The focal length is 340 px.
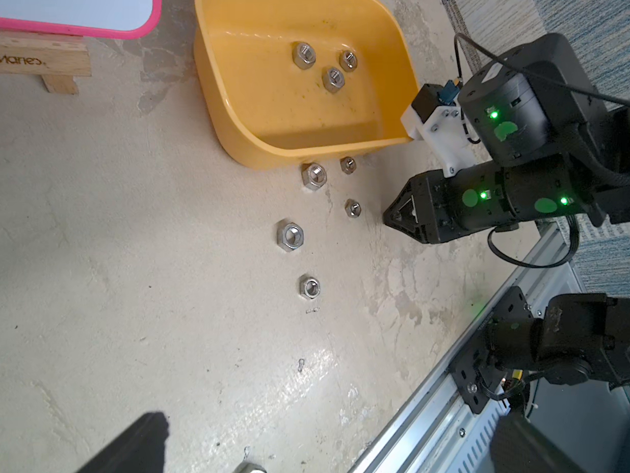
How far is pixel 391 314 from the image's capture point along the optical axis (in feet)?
1.286

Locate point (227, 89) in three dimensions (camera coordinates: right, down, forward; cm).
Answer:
(-8.4, -13.3, 33.7)

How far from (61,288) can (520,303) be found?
21.81 inches

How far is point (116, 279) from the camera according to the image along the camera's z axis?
268 millimetres

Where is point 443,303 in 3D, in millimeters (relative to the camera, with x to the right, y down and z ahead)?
(169, 82, 438)

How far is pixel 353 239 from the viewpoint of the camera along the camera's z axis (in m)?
0.385

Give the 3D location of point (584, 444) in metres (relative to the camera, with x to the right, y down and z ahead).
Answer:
(0.433, 0.312, 0.521)

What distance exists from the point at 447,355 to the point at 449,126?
26.2 cm

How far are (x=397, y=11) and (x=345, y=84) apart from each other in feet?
0.614

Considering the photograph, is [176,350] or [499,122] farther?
[176,350]

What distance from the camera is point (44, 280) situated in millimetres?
248

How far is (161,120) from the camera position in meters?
0.307

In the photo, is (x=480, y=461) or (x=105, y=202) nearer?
(x=105, y=202)

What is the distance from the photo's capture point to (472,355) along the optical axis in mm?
432

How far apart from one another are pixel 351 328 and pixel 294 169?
0.554ft

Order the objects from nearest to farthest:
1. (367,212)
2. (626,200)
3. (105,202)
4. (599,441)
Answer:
(626,200) → (105,202) → (367,212) → (599,441)

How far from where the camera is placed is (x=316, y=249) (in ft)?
1.176

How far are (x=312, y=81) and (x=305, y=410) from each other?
0.325 meters

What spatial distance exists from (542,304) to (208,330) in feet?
1.756

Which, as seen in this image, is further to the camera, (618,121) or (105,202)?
(105,202)

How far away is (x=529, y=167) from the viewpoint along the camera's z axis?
0.846 feet

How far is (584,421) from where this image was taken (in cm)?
53.4

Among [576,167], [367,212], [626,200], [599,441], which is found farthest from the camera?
[599,441]
